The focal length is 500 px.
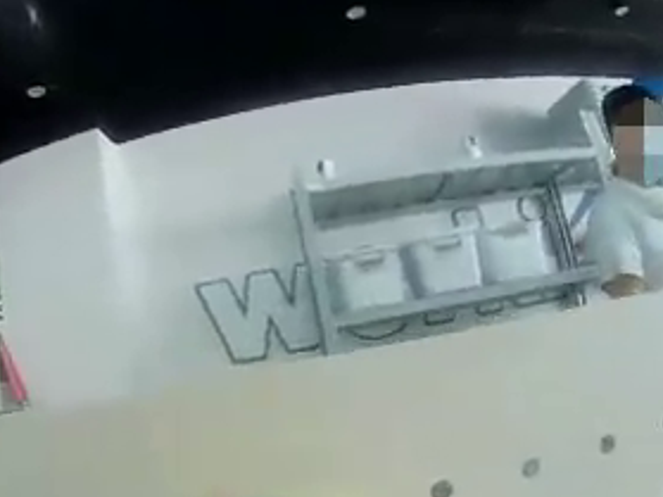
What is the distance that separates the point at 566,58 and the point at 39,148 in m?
3.310

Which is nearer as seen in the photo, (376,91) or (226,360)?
(226,360)

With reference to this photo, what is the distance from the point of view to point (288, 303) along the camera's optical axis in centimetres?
259.5

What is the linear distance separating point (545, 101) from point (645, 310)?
3.250 m

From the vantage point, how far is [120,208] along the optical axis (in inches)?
101.15

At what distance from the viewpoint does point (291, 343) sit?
254.1 centimetres

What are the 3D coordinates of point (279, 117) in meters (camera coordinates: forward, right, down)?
(2.855, -0.278, -0.764)

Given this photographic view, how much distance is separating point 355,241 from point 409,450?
2528mm

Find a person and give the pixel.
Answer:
(638, 215)

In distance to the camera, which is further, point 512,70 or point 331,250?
point 512,70

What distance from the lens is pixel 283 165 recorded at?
2.785 meters

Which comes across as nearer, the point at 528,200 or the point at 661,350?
the point at 661,350

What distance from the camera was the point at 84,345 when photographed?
2270 millimetres

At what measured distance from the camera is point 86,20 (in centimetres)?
192.6

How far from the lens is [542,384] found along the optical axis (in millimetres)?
121

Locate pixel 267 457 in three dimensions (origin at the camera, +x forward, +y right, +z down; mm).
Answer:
(113, -15, 50)

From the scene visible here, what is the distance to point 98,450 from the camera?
0.361ft

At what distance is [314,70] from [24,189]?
5.802 feet
